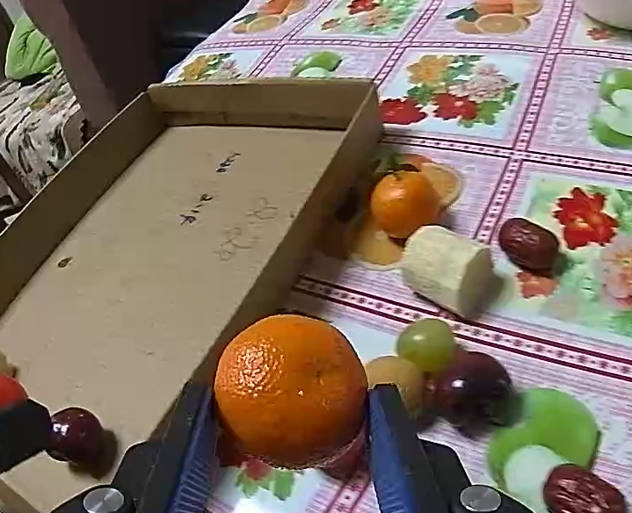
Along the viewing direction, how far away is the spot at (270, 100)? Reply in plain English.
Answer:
Roughly 14.3 in.
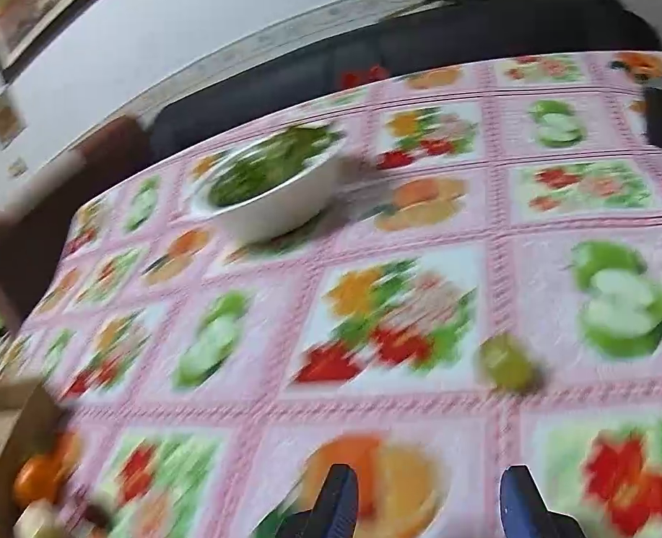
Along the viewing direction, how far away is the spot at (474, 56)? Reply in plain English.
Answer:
Roughly 47.6 in.
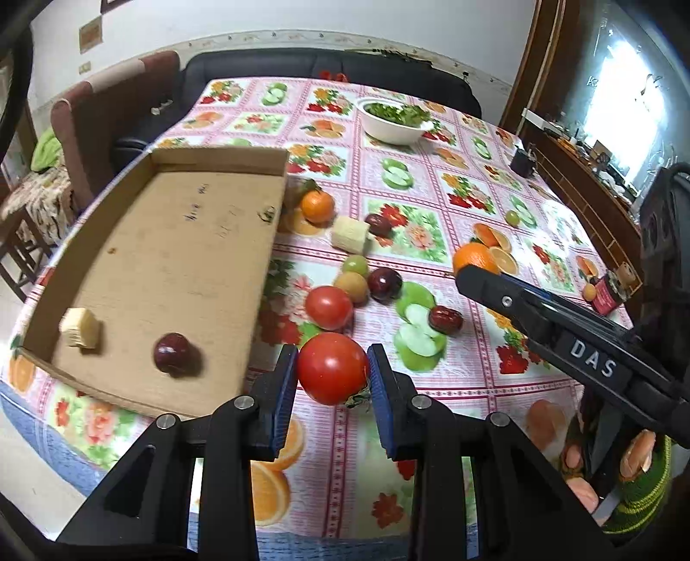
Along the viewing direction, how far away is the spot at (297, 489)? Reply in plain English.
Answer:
Roughly 4.8 in.
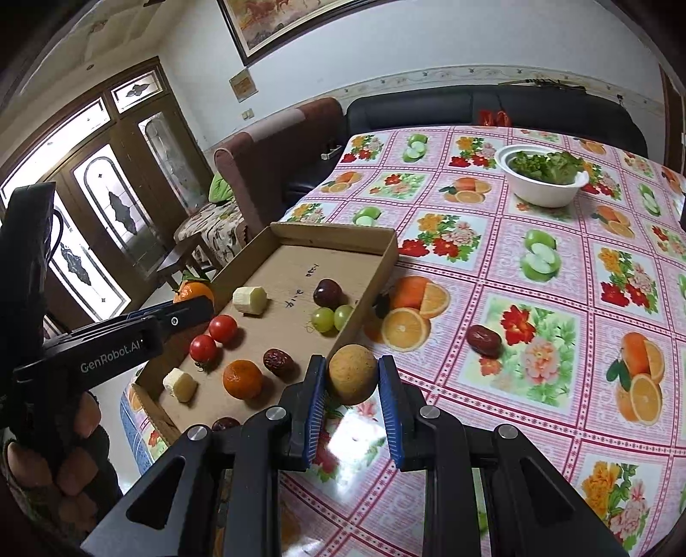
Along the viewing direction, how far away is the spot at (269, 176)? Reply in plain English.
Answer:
Roughly 51.1 in.
